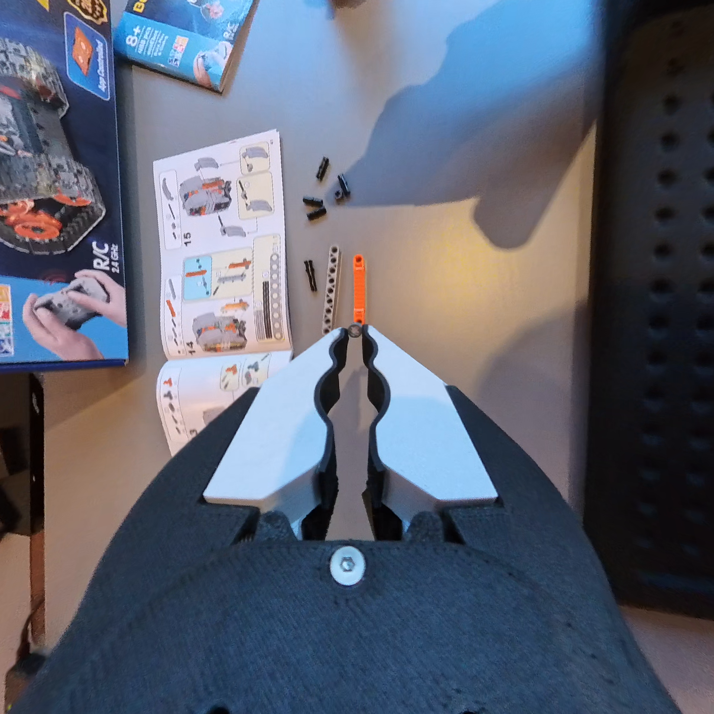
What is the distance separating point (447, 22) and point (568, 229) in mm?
178

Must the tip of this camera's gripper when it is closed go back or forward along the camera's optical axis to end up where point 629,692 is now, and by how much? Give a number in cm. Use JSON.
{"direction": "back", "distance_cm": 11.2}

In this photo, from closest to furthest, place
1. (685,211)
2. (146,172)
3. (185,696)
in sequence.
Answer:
(185,696)
(685,211)
(146,172)

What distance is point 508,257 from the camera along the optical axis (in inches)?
8.52

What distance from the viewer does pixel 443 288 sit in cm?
22.7

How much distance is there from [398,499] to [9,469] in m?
0.456

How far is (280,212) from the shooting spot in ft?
0.823

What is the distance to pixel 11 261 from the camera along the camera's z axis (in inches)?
8.17

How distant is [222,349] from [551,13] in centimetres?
34.4

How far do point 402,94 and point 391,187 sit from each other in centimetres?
7.0

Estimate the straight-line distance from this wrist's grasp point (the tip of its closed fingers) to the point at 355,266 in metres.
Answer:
0.098

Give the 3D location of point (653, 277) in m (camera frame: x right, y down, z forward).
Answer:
(0.179, -0.048, 0.181)

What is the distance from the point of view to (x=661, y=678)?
0.659 feet

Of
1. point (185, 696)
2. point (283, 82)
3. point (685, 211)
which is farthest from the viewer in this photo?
point (283, 82)

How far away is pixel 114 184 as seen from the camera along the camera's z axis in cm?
25.6

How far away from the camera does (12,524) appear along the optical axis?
0.326 m

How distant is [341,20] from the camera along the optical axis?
23.7 cm

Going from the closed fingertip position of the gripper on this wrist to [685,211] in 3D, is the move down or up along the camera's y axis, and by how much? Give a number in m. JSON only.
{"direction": "up", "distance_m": 0.071}

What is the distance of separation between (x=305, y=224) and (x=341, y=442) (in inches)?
7.21

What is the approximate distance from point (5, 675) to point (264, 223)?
519mm

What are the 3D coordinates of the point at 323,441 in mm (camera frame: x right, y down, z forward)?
(-9, 22, 77)

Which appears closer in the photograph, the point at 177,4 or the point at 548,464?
the point at 548,464

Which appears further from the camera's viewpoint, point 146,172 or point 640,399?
point 146,172

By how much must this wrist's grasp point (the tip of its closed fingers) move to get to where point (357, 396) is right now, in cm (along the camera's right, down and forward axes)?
(0.1, 4.7, 9.0)

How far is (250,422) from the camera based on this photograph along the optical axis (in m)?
0.083

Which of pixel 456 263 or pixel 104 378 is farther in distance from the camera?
pixel 104 378

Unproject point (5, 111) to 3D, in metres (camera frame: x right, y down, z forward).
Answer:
(-0.241, -0.169, 0.206)
